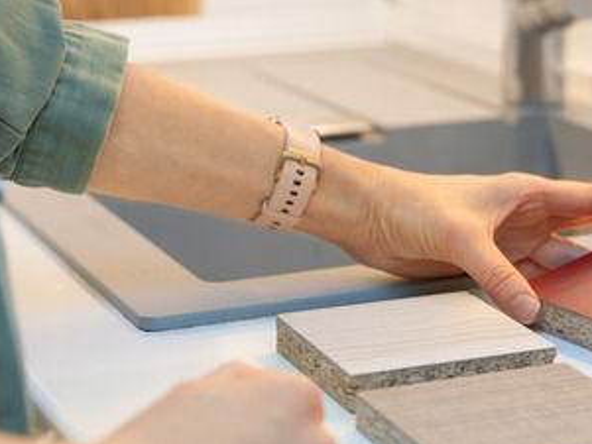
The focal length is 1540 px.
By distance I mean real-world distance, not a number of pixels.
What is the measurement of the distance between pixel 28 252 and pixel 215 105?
0.23 m

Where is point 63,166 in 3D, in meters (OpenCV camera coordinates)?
(-0.15, -0.04, 1.05)

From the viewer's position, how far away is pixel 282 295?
1.04 metres

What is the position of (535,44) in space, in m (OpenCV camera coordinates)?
(0.26, -0.20, 1.67)

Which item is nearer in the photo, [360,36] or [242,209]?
[242,209]

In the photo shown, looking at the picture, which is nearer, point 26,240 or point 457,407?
point 457,407

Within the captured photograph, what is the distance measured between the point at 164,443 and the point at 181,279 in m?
0.42

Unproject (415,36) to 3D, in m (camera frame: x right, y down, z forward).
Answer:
(0.16, -0.25, 2.08)

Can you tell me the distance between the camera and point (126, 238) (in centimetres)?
121

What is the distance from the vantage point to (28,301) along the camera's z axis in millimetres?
1091

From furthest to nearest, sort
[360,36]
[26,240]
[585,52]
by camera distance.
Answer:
[360,36] → [585,52] → [26,240]

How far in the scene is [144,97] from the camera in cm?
106

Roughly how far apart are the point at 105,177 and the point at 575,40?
0.88 meters

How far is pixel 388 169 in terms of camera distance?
110 centimetres

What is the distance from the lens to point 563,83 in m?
1.70

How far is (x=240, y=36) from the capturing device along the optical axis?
206 cm

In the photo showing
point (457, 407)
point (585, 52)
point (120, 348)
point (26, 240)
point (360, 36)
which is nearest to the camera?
point (457, 407)

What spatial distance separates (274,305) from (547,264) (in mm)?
219

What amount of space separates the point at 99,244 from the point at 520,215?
32cm

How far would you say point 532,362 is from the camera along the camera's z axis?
0.89m

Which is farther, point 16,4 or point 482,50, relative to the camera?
point 482,50

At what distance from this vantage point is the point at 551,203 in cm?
109

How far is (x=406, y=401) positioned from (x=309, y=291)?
26 centimetres
